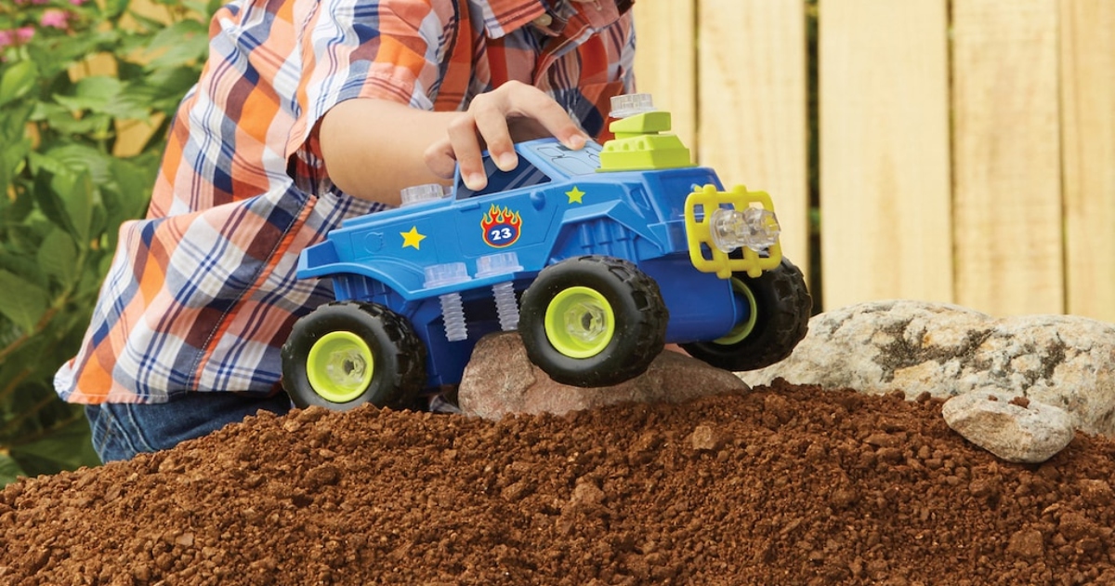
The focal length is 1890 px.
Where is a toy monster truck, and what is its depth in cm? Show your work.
Pixel: (551, 273)
Opposite edges: (296, 322), (774, 236)
Span in pixels = √((774 - 296)² + (322 - 236)²) = 486 px
Actual span ≈ 28.3 cm
Depth = focal length × actual span / span in pixels = 1890 × 28.3 / 486 = 110.1 cm
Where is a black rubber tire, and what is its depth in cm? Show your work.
Pixel: (625, 312)
Opposite edges: (519, 322), (668, 320)
Span in pixels = √((668 - 519)² + (322 - 320)²) = 149 px
Actual span ≈ 8.2 cm
Depth = focal length × actual span / span in pixels = 1890 × 8.2 / 149 = 104.0 cm
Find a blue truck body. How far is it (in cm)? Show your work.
Pixel: (535, 235)
Opposite edges: (297, 269), (686, 235)
Span in pixels = √((686 - 297)² + (269 - 235)²) = 390 px
Actual span ≈ 22.8 cm
Depth = focal length × actual span / span in pixels = 1890 × 22.8 / 390 = 110.5 cm
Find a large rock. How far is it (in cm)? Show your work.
Pixel: (540, 392)
Opposite edges: (462, 381), (747, 386)
Span in pixels = √((747 - 462)² + (386 - 381)²) = 285 px
Actual span ≈ 17.5 cm
Depth = focal length × actual span / span in pixels = 1890 × 17.5 / 285 = 116.1 cm
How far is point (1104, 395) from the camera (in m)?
1.286
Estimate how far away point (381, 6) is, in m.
1.267
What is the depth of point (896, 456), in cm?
108.1
